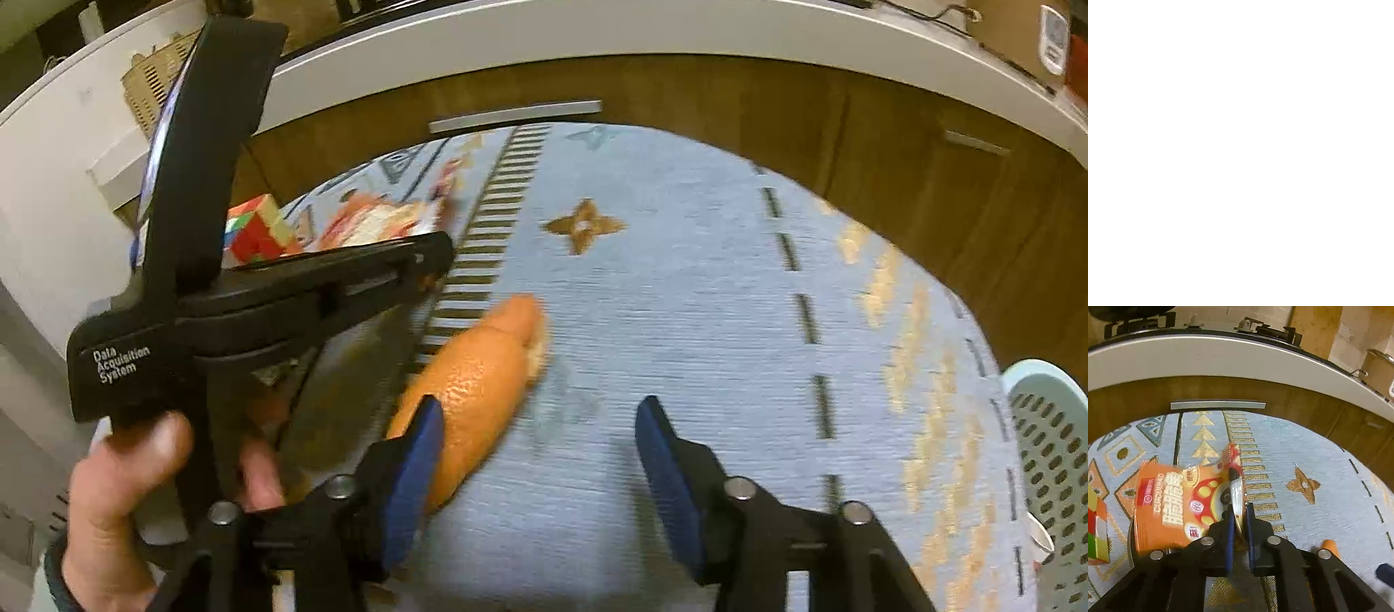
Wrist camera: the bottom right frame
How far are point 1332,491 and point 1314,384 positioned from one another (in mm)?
177

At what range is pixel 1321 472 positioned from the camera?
0.574 feet

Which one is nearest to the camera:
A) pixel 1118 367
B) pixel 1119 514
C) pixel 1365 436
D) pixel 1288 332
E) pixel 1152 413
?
pixel 1119 514

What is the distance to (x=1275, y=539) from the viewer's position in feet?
0.25

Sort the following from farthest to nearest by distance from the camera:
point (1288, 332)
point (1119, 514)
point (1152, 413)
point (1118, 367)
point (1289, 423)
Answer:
point (1288, 332)
point (1289, 423)
point (1152, 413)
point (1118, 367)
point (1119, 514)

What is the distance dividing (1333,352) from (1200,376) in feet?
3.26

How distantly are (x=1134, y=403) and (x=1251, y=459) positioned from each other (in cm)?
17.4

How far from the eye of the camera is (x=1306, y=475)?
168mm

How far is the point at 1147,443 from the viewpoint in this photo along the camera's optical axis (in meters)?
0.16

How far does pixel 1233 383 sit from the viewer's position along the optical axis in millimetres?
208

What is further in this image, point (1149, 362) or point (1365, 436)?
point (1365, 436)

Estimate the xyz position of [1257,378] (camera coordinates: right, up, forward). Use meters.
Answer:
(0.023, 0.112, 0.204)

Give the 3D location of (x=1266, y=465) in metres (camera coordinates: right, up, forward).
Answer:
(0.027, -0.007, 0.167)

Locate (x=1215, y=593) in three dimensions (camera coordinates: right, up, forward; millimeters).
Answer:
(-17, -89, 81)

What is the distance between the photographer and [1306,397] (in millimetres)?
263

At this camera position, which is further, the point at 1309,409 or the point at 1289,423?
the point at 1309,409

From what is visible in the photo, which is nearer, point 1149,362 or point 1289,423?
point 1149,362

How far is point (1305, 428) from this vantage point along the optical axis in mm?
233

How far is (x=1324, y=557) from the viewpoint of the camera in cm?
5.9

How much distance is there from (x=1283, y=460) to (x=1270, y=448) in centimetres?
2.2

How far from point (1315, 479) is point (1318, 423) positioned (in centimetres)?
21.1

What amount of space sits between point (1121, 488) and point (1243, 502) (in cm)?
11.2

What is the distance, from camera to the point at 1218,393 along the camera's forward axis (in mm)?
215
